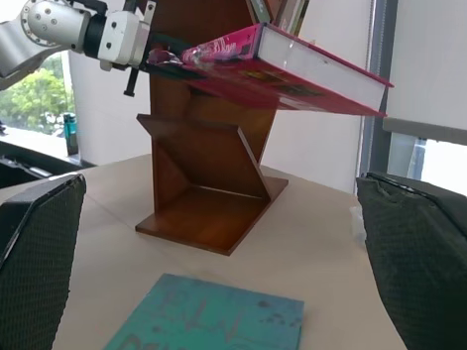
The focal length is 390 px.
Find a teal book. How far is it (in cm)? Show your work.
Position in the image: (195, 331)
Edge pixels: (121, 329), (300, 329)
Size in pixels = 300 − 121 = 179 px
Real size ≈ 16.8 cm
Distance = focal length × real size / size in pixels = 390 × 16.8 / 179 = 36.6 cm
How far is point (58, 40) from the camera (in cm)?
41.8
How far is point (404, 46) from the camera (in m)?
0.772
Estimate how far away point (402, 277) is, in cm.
7.9
